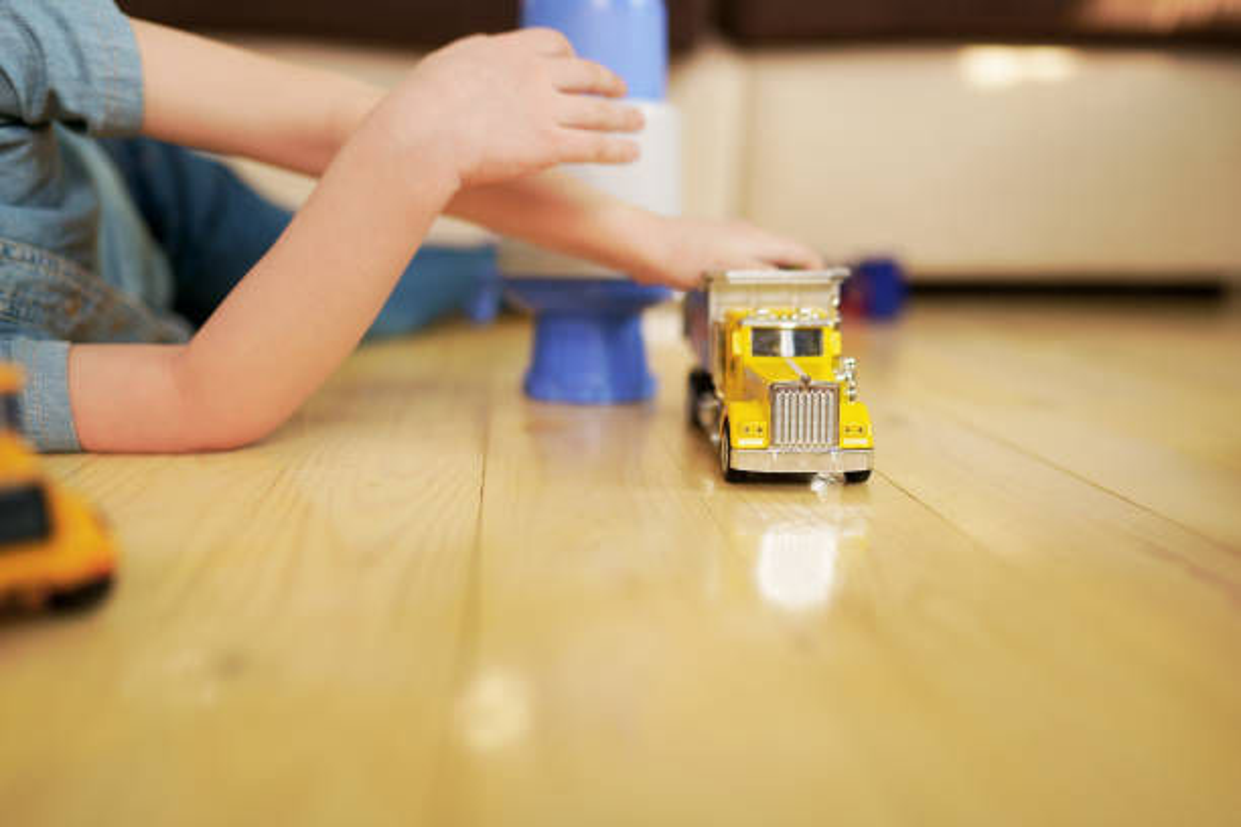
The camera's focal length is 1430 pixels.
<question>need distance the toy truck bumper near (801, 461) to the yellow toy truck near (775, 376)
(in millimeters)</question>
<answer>38mm.</answer>
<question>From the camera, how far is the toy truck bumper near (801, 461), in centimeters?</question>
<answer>59.0cm.</answer>
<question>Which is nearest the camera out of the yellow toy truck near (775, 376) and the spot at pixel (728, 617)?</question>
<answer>The spot at pixel (728, 617).</answer>
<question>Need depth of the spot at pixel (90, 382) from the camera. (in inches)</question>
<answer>24.0in.</answer>
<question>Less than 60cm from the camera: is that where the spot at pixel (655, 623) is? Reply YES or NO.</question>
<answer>YES.</answer>
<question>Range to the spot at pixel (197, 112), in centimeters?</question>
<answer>64.7cm.</answer>
